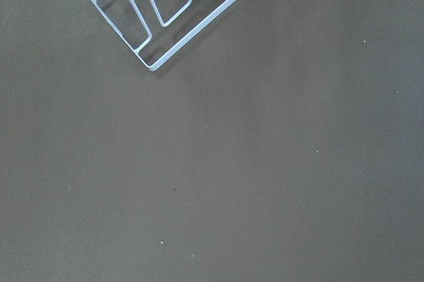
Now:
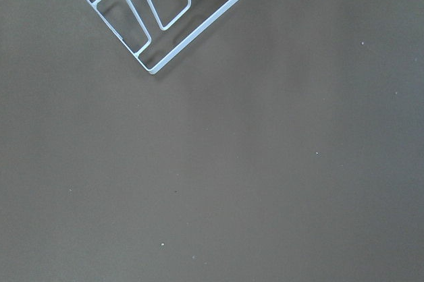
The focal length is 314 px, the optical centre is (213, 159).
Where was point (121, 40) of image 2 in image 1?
[121, 36]
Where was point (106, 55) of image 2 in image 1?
[106, 51]
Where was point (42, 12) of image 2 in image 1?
[41, 7]
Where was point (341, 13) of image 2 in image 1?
[344, 11]
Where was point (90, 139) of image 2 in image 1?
[89, 136]
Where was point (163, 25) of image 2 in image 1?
[164, 21]
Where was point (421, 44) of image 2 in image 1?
[423, 43]
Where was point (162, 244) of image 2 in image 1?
[161, 242]
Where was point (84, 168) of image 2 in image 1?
[82, 166]
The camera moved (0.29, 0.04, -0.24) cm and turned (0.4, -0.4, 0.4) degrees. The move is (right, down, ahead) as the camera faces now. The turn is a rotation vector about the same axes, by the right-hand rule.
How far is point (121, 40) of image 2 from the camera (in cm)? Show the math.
Match in image 1: (121, 36)
Lens distortion: small
Without the rotation = (121, 36) rotated by (-0.4, 0.4, -0.4) degrees = (123, 39)
Parallax in x = 123 - 121 = 2 px, too small to triangulate
Depth ≈ 35.9 cm
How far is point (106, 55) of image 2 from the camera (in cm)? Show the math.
Match in image 1: (106, 51)
Lens distortion: small
Without the rotation = (106, 51) rotated by (-0.4, 0.4, -0.4) degrees = (108, 54)
Parallax in x = 108 - 106 = 2 px, too small to triangulate
Depth ≈ 36.4 cm
